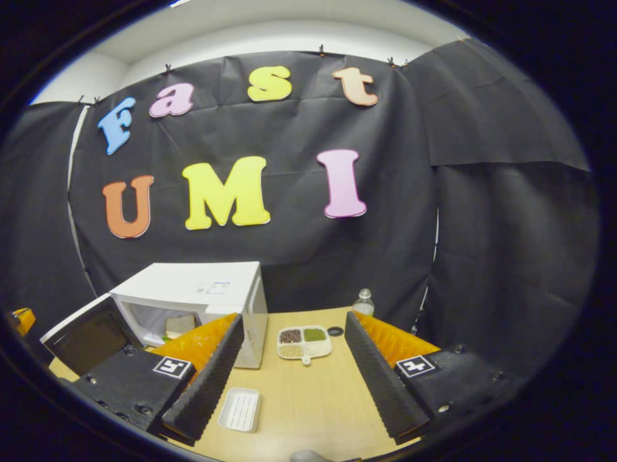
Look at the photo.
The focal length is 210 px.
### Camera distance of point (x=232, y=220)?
79.3cm.

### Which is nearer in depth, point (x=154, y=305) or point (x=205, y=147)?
Point (x=154, y=305).

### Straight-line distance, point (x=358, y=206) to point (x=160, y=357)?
82.5cm.

